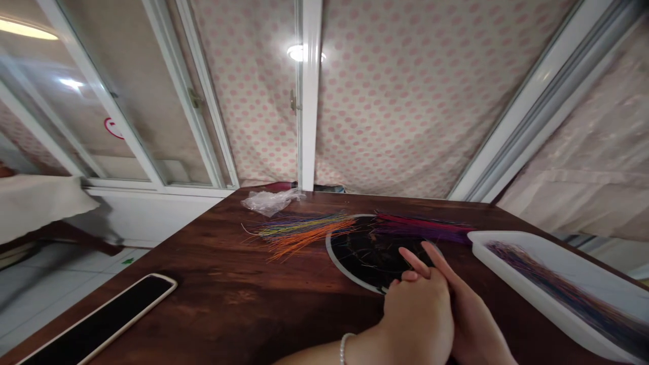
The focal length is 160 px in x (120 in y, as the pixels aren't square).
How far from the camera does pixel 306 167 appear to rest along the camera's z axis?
69.5cm

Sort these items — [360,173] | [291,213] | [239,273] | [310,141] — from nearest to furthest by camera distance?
1. [239,273]
2. [291,213]
3. [310,141]
4. [360,173]

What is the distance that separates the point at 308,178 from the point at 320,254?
1.387 feet

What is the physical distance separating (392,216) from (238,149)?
747 mm

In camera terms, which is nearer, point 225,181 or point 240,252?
point 240,252

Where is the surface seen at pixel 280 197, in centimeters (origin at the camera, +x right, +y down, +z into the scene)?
(-15.7, 8.3, 60.4)

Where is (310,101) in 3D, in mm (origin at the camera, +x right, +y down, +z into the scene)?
(-39, -370, 550)

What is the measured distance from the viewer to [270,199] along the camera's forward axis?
0.593 m

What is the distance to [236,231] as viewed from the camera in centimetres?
46.6

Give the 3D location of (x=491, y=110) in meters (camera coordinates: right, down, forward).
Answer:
(0.650, -0.361, 0.610)

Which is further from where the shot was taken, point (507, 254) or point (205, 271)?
point (507, 254)

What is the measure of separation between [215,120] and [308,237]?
0.715 metres

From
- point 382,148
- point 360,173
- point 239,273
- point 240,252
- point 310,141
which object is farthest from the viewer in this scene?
point 360,173

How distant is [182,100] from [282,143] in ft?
1.332

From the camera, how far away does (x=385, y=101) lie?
60.1 cm

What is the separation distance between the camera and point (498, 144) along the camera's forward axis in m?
0.640

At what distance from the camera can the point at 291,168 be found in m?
0.750

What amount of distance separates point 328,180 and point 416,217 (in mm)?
433

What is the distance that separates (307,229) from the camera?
0.476 metres

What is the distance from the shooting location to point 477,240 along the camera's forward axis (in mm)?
410

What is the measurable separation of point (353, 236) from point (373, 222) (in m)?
0.102

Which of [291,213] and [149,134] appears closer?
[291,213]

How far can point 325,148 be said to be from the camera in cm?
74.9
